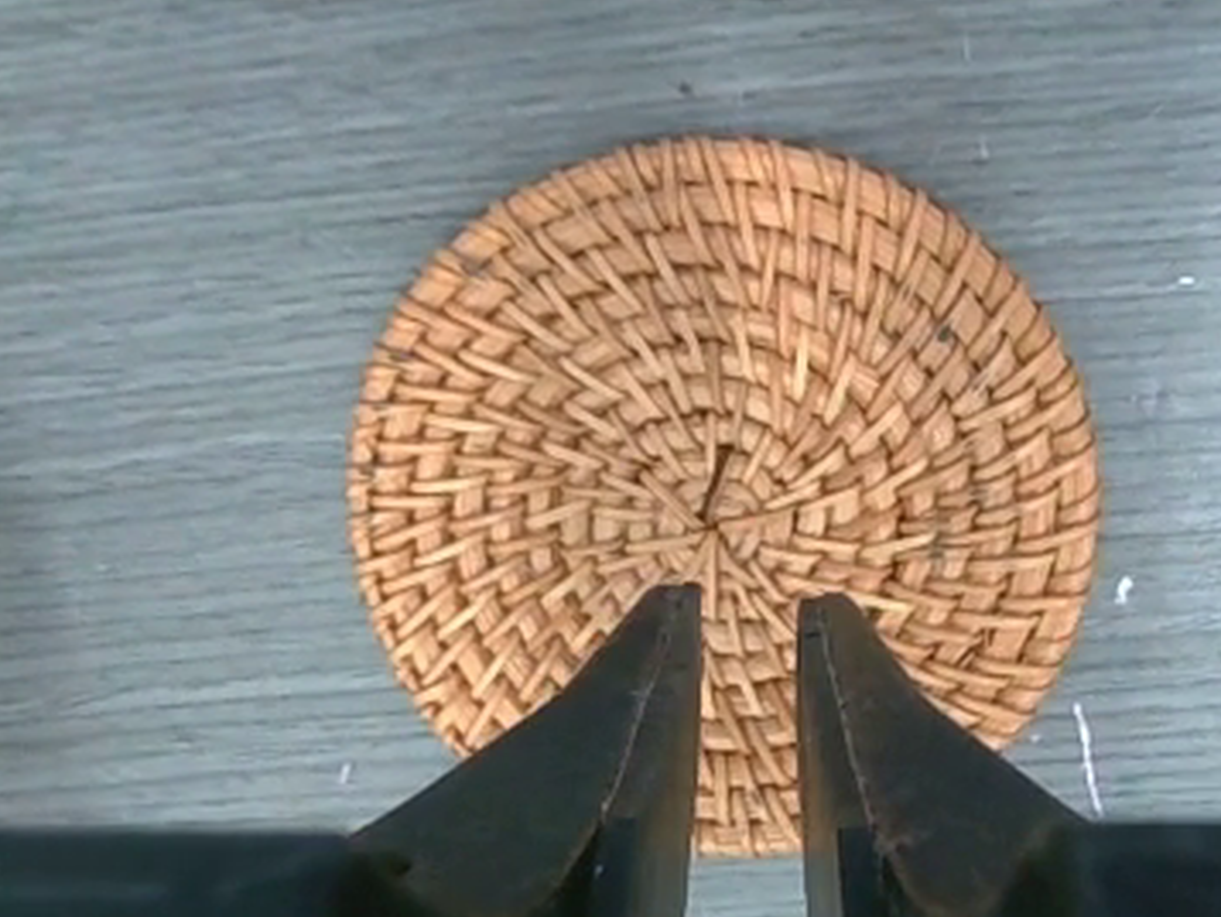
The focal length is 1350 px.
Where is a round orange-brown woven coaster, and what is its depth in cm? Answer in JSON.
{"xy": [726, 364], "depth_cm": 17.2}
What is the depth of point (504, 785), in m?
0.089
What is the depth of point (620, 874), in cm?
7.4
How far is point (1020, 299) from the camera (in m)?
0.168
